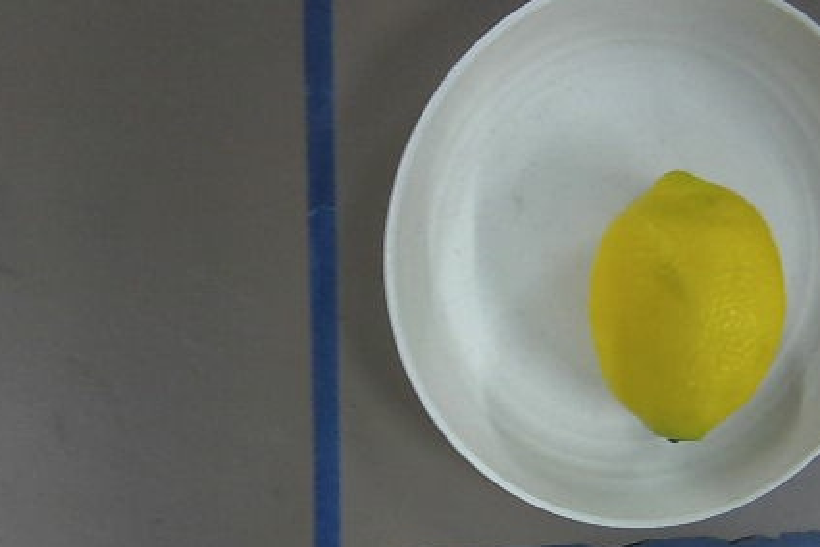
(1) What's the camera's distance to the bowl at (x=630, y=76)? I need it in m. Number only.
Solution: 0.329
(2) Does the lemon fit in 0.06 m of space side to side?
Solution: nope
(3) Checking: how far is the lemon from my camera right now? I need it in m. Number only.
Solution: 0.282
